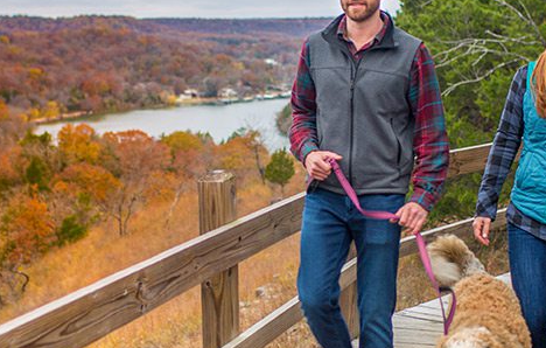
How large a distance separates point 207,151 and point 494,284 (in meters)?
60.5

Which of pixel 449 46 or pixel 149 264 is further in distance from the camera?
pixel 449 46

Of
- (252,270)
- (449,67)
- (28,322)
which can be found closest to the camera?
(28,322)

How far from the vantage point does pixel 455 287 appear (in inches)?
161

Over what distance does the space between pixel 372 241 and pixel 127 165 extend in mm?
50084

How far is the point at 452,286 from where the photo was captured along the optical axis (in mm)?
4349

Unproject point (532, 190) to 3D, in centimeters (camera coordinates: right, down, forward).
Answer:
(116, 8, 381)

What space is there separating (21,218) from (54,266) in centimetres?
384

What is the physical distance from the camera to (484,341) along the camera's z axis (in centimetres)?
333

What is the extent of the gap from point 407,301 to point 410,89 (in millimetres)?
9418

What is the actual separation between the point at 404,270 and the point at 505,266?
2034 millimetres

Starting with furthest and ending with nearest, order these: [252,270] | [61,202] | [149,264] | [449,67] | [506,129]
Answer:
[61,202] > [252,270] > [449,67] > [506,129] > [149,264]

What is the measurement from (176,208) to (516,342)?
45.7 meters

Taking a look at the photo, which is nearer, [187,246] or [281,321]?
[187,246]

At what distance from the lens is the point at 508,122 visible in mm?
4009

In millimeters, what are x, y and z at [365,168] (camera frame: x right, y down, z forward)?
(416, -22, 3839)

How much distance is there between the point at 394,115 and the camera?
3861 millimetres

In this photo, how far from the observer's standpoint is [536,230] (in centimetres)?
381

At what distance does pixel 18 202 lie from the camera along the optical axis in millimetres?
44863

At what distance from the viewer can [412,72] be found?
3.83 metres

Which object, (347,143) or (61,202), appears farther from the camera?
(61,202)

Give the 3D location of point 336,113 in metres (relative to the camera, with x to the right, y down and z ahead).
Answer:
(0.29, -0.27, 3.87)

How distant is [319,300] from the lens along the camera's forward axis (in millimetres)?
3986
